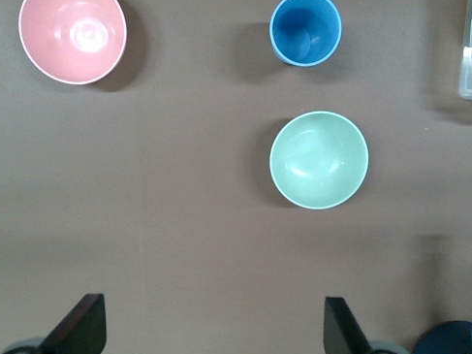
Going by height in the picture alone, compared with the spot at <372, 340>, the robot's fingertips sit higher.
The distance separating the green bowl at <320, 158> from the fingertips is 16.7 in.
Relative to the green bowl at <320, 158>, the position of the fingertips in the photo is lower.
